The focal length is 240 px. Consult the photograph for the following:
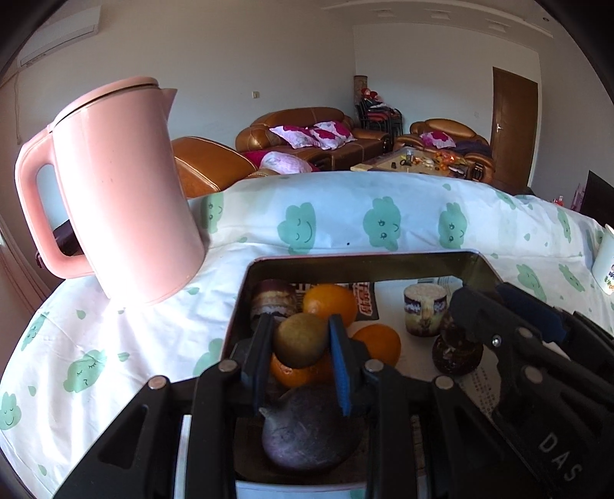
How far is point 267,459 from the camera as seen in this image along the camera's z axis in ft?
0.316

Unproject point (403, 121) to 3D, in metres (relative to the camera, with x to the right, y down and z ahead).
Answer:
(1.849, -2.521, 3.348)

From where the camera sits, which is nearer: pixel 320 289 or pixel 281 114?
pixel 320 289

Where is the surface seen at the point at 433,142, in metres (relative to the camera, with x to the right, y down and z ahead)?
(1.877, -1.699, 2.620)

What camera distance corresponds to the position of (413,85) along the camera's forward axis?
285.2cm

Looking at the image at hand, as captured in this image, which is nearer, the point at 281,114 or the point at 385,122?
the point at 281,114

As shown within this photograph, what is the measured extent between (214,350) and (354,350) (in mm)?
118

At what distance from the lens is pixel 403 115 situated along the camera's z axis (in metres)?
3.292

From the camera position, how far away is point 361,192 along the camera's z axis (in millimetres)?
249

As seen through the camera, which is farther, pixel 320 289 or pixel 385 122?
pixel 385 122

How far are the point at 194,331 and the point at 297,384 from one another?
10.6cm

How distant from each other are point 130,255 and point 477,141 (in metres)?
3.970

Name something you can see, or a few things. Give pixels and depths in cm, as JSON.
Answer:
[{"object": "purple-grey lumpy root", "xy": [311, 430], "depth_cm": 7.7}, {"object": "tin tray", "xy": [361, 261], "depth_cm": 17.6}, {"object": "small white-topped cup", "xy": [425, 309], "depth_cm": 13.8}, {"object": "round olive-brown fruit", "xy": [300, 340], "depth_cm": 9.8}]

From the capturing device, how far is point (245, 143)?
2168 millimetres

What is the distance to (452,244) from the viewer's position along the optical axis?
239 mm

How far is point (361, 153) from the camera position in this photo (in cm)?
244.3

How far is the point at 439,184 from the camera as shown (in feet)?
0.806

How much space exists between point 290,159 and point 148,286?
118.5 centimetres
